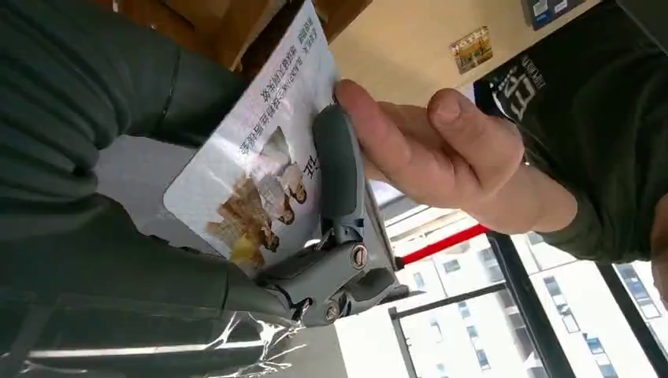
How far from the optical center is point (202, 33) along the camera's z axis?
11.02 inches

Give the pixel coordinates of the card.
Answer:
(264,169)

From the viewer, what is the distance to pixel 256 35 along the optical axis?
240 mm

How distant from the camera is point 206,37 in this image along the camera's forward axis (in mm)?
281

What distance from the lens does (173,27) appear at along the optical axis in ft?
0.863

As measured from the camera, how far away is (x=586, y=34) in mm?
586
